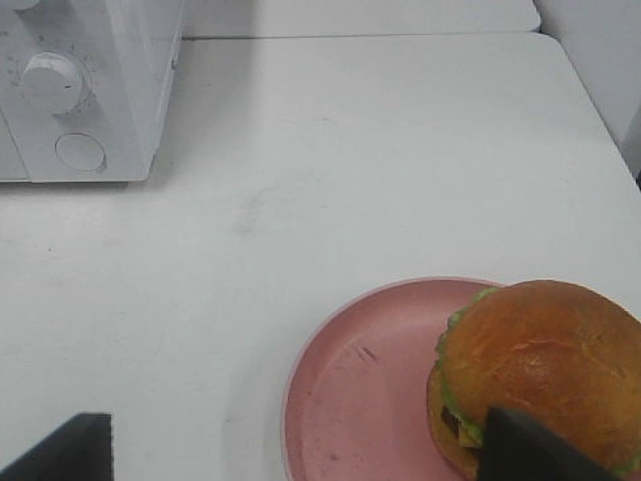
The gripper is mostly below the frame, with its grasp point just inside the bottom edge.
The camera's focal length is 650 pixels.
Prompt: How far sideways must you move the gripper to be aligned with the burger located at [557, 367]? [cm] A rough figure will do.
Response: right by 12 centimeters

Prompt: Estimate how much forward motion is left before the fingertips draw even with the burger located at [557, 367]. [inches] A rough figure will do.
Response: ~6 inches

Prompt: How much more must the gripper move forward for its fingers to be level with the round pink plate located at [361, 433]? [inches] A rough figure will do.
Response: ~9 inches

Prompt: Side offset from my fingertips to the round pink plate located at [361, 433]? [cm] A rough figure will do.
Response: right by 4 centimeters

